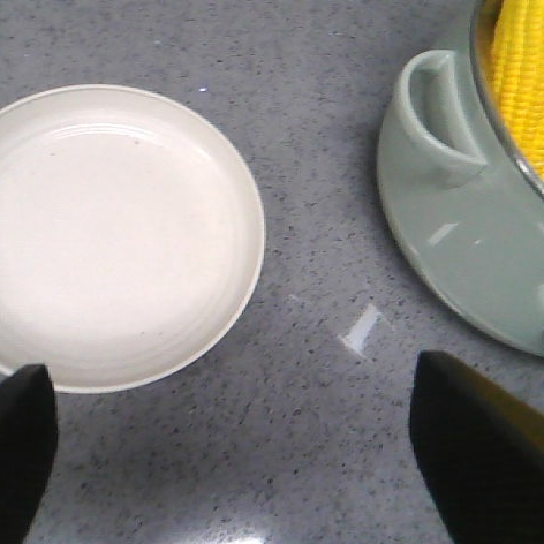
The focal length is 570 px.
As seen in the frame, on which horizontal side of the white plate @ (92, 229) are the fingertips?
right

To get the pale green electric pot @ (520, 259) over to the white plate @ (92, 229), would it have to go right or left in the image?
left

